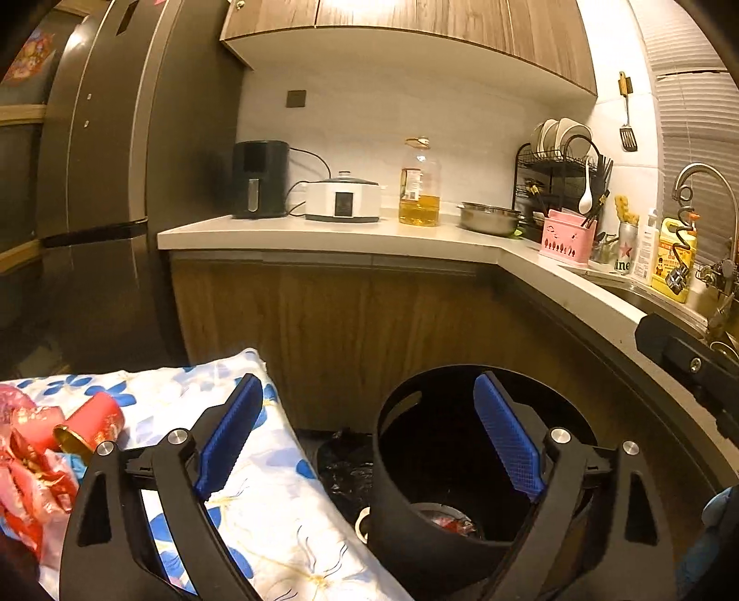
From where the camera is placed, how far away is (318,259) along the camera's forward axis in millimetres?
722

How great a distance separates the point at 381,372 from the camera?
85.1 centimetres

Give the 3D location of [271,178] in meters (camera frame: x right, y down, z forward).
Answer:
(-0.353, -0.457, 0.940)

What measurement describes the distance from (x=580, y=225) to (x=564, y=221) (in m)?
0.056

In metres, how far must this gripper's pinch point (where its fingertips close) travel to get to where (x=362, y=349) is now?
0.697

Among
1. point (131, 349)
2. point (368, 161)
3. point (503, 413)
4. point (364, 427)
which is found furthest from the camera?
point (368, 161)

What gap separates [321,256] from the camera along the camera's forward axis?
719 mm

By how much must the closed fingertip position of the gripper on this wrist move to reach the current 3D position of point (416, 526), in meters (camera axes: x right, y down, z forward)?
(0.033, 0.115, 0.015)

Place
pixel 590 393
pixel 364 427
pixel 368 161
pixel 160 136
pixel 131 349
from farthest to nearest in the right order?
pixel 368 161 > pixel 364 427 > pixel 131 349 > pixel 160 136 > pixel 590 393

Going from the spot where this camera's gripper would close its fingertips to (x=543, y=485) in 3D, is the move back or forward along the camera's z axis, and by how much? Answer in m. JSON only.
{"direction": "back", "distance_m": 0.077}

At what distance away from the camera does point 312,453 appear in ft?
2.900

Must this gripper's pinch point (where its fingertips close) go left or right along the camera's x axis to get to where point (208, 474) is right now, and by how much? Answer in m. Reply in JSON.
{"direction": "left", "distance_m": 0.044}

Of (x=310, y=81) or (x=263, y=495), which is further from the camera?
(x=310, y=81)

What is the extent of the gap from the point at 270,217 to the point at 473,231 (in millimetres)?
774

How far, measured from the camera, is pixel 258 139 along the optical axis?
3.493 ft

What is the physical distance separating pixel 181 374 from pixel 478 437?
44.9 cm

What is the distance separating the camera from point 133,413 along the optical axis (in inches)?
10.10

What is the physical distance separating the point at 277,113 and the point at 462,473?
55.13 inches

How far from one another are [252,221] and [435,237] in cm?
57.6

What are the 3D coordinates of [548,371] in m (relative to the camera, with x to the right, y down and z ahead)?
(0.367, 0.141, 0.485)

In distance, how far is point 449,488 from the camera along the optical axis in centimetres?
38.8

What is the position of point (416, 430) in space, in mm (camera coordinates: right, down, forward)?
(60, 157, 323)

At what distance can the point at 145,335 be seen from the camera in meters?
0.647

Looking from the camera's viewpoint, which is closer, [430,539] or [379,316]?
[430,539]

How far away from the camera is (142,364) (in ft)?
2.259

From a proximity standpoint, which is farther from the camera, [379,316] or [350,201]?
[350,201]

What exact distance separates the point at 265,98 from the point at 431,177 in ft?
2.770
